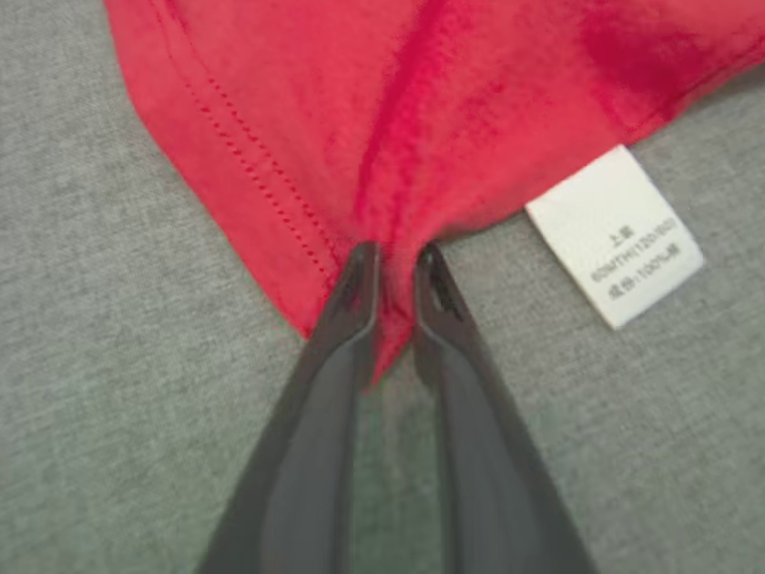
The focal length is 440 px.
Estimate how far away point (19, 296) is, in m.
0.09
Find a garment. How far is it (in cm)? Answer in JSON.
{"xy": [388, 69], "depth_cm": 10.6}
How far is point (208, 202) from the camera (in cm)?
9.8
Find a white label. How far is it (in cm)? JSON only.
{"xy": [619, 238], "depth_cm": 9.4}
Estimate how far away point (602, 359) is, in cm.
9.0
